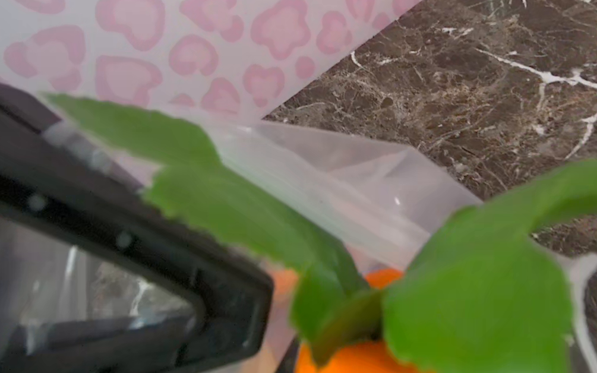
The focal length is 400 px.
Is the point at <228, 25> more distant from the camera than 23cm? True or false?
True

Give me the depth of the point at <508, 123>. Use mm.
Roughly 353mm from the viewpoint.

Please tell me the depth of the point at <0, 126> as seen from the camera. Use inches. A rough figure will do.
3in or so.

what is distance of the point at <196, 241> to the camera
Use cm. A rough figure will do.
I'd estimate 9cm.

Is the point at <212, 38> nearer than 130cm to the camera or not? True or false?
True

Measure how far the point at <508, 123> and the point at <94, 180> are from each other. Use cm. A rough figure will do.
Around 36cm.

